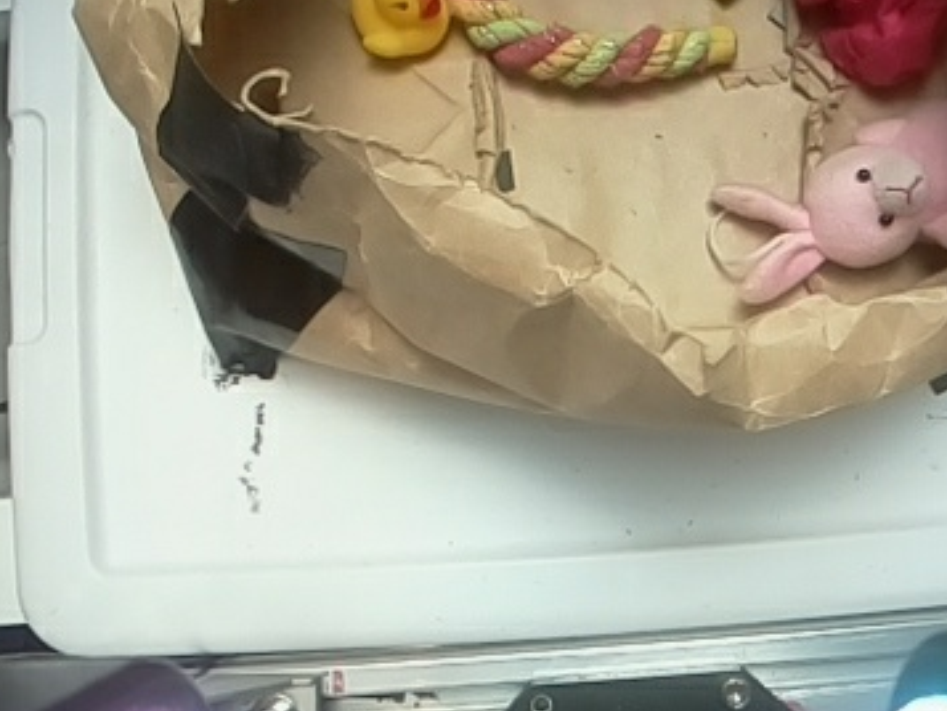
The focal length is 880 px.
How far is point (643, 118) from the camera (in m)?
0.30
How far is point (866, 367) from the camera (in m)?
0.18
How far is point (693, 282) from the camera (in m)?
0.29
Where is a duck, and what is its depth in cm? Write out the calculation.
Pixel: (396, 9)
Edges: (354, 20), (448, 2)
Size in pixels = sqrt((448 - 354)**2 + (20 - 2)**2) = 96 px
True size ~ 3.2 cm
Depth = focal length * true size / size in pixels = 880 * 3.2 / 96 = 29.3 cm
